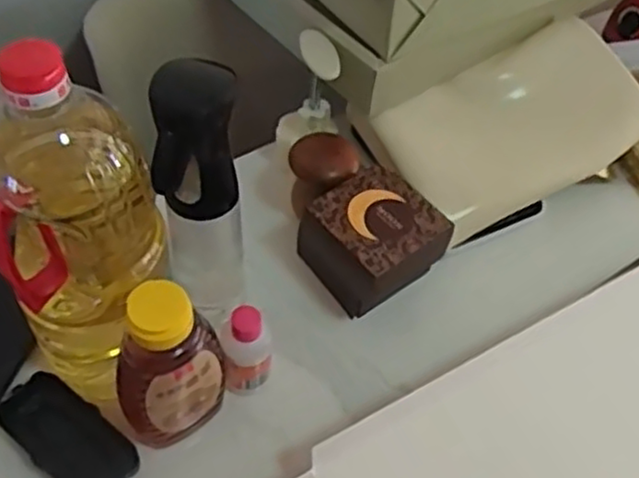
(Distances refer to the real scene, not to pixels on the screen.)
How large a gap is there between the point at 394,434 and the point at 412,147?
269 mm

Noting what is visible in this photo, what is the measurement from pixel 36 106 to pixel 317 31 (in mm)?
307

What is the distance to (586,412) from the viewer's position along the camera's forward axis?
53.4 cm

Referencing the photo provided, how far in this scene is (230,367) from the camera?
0.520 m

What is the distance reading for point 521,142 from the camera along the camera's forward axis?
661 mm

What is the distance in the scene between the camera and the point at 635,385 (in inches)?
21.56

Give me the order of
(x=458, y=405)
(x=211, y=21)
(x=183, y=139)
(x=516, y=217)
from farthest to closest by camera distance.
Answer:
(x=211, y=21)
(x=516, y=217)
(x=458, y=405)
(x=183, y=139)

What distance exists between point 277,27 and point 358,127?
0.135 m

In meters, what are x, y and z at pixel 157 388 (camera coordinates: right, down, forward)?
(-0.105, 0.097, 0.458)

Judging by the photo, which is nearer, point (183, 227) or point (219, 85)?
point (219, 85)

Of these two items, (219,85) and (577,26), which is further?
(577,26)

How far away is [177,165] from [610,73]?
1.423ft

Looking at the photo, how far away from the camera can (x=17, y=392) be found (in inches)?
20.63

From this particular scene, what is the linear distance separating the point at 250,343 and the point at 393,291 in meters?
0.152

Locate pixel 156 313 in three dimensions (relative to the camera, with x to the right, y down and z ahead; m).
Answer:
(-0.099, 0.045, 0.425)

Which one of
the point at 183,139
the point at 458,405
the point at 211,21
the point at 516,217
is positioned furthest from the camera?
the point at 211,21

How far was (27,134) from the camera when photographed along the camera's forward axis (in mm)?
439

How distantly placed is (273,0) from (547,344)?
1.275 ft

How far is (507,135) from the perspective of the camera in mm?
664

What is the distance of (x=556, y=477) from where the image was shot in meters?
0.513

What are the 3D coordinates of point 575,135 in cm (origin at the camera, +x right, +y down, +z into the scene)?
(23.6, -9.6, 65.9)

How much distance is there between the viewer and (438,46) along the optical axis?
0.626 meters

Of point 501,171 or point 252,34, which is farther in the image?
point 252,34
